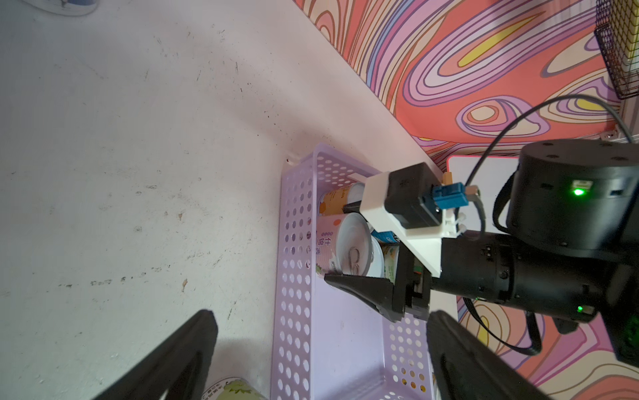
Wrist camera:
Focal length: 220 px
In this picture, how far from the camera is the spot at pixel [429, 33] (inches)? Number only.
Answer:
18.7
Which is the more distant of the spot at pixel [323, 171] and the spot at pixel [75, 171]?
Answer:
spot at pixel [323, 171]
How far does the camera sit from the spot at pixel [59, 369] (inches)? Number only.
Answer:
6.2
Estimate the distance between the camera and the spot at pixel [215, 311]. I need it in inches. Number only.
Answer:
9.0
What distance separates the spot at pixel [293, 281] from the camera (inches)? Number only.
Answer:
10.0
